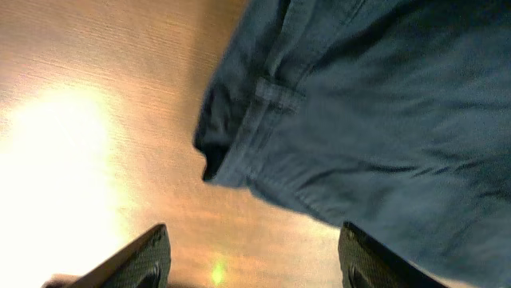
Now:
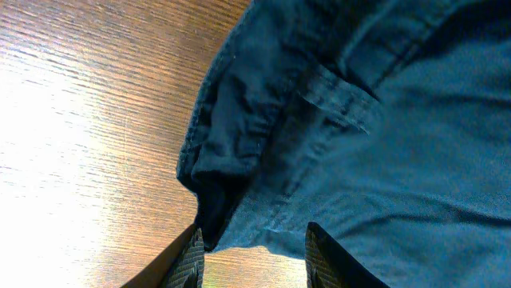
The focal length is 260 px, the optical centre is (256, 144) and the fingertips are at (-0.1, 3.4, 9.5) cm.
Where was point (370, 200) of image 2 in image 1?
[314, 159]
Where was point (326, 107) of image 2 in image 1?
[267, 98]
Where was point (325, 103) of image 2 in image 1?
[266, 96]
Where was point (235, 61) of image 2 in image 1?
[222, 77]
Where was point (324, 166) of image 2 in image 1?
[277, 134]
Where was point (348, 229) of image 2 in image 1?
[305, 182]
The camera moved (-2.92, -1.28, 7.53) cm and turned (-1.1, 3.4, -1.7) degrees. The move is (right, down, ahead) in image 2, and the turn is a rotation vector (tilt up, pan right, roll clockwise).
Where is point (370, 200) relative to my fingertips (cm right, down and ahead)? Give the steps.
Same point in image 1: (314, 159)
Lens distortion: small
With the camera's turn undone = (314, 159) rotated by (1.1, -3.4, 1.7) degrees = (298, 155)
Parallax in x = 298 − 370 = -72 px
Pixels from centre = 298 − 256 = 42 px
Depth = (focal length × move right − pixels from centre × move ahead) ÷ parallax = (260 × (-2.92) − 42 × 7.53) ÷ (-72) = (-759.2 − 316.26) ÷ (-72) = -1075.46 ÷ (-72) = 14.9 cm
Right of the camera = (x − centre x) × depth ÷ focal length = (370 − 256) × 14.9 ÷ 260 = 6.5 cm
Down from the camera = (y − centre y) × depth ÷ focal length = (200 − 144) × 14.9 ÷ 260 = 3.2 cm
Offset = (right, down, depth) − fingertips = (6.5, 3.2, 14.9) − (-0.1, 3.4, 9.5) = (6.6, -0.2, 5.4) cm
Between the fingers? no
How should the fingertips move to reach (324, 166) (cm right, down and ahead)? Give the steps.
Same point in image 1: (277, 134)
Lens distortion: small
With the camera's turn undone = (277, 134) rotated by (1.1, -3.4, 1.7) degrees = (262, 129)
Parallax in x = 262 − 324 = -62 px
Pixels from centre = 262 − 256 = 6 px
Depth = (focal length × move right − pixels from centre × move ahead) ÷ parallax = (260 × (-2.92) − 6 × 7.53) ÷ (-62) = (-759.2 − 45.18) ÷ (-62) = -804.38 ÷ (-62) = 13.0 cm
Right of the camera = (x − centre x) × depth ÷ focal length = (324 − 256) × 13.0 ÷ 260 = 3.4 cm
Down from the camera = (y − centre y) × depth ÷ focal length = (166 − 144) × 13.0 ÷ 260 = 1.1 cm
Offset = (right, down, depth) − fingertips = (3.4, 1.1, 13.0) − (-0.1, 3.4, 9.5) = (3.5, -2.3, 3.5) cm
Between the fingers? no
